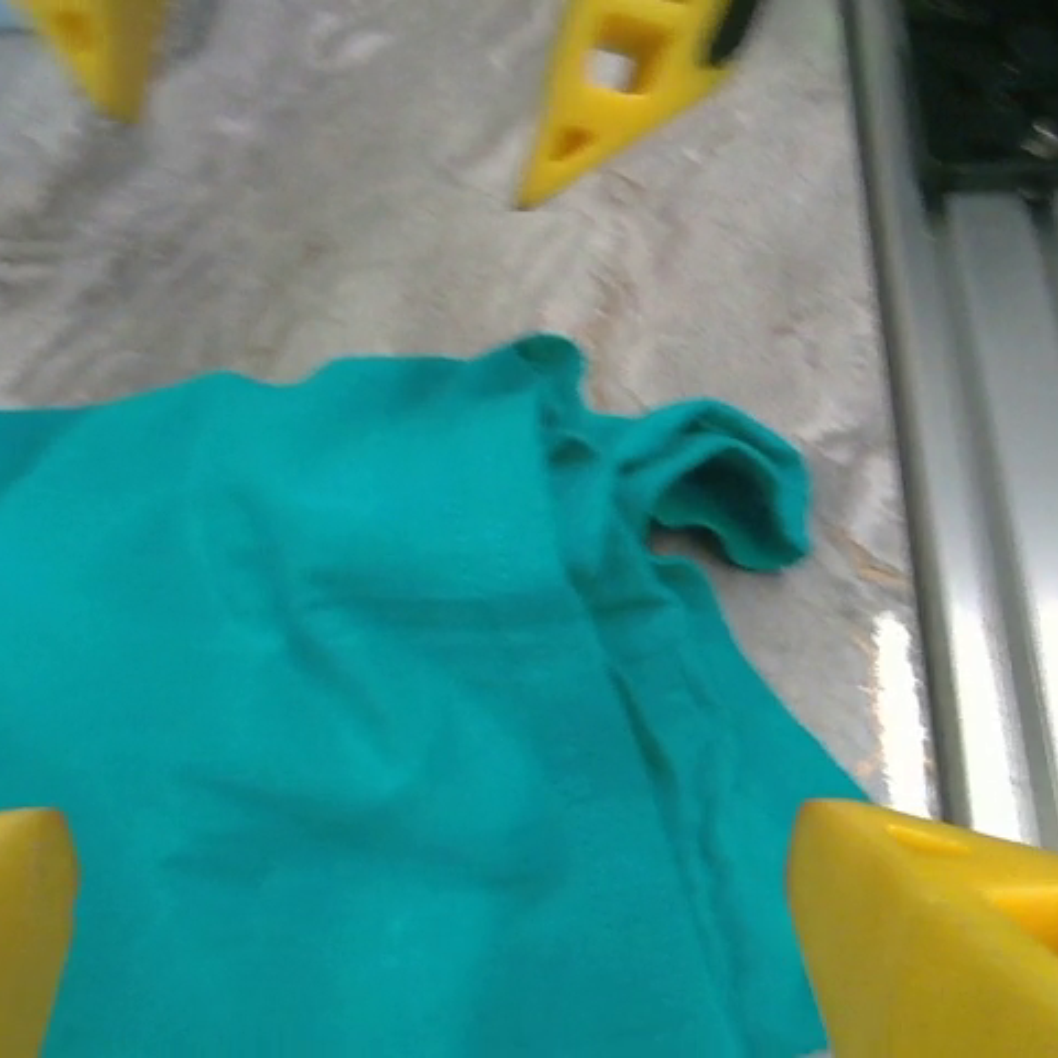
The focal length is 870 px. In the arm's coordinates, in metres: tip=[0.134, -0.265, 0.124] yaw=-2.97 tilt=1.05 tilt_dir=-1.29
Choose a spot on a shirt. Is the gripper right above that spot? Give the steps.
Shirt: pixel (316, 706)
Spot straight below the gripper: (519, 973)
Offset right in the image ≈ -0.036 m
Offset up in the image ≈ 0.047 m
Image right, in the arm's axes = (cos(yaw), sin(yaw)) = (cos(-2.97), sin(-2.97)) = (-0.985, -0.171)
Image up, in the arm's axes = (-sin(yaw), cos(yaw)) = (0.171, -0.985)
Move = offset right * image right + offset up * image up = -0.036 * (-0.985, -0.171) + 0.047 * (0.171, -0.985) = (0.043, -0.040) m
Goal = tip + move = (0.134, -0.265) + (0.043, -0.040) = (0.177, -0.305) m
Distance to move = sqrt(0.043^2 + (-0.040)^2) = 0.059 m
Lined up (within 0.02 m)? 0.059 >= 0.02, so no
